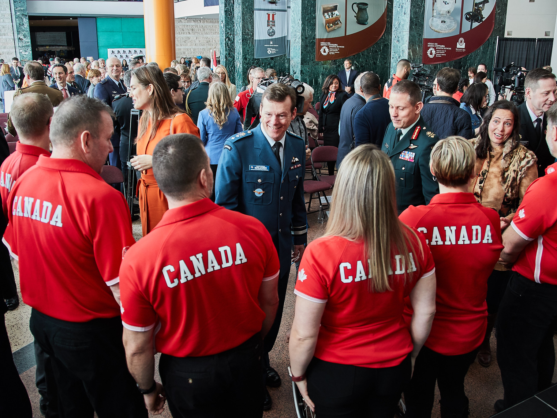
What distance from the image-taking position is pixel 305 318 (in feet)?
4.56

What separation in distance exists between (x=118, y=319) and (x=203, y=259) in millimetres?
647

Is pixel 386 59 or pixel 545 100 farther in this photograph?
pixel 386 59

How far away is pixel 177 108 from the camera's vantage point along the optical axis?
2856mm

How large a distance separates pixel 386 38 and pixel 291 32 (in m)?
2.69

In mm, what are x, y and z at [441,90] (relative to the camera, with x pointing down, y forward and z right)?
(-1150, 4051, 1577)

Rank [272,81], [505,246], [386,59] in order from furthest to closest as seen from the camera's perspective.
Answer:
1. [386,59]
2. [272,81]
3. [505,246]

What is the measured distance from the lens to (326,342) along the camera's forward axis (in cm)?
147

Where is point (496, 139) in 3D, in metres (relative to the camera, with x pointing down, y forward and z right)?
(-0.44, 2.66, 1.39)

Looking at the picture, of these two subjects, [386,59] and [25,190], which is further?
[386,59]

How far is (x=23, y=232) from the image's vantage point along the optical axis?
1627 millimetres

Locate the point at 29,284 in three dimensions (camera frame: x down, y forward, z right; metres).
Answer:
(0.29, 1.65, -0.97)

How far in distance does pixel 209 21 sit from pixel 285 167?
2580 cm

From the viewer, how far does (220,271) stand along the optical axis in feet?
4.43

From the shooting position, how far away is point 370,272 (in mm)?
1331

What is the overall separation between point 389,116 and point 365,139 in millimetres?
354

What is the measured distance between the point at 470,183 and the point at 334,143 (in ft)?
17.7

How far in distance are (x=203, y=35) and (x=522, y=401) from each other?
2668 cm

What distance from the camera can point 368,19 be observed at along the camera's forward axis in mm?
10974

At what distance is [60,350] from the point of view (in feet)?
5.42

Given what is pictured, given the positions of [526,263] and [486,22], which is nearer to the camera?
[526,263]

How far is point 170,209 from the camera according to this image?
4.41ft

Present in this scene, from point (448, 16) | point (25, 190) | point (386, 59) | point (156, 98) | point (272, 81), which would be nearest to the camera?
point (25, 190)
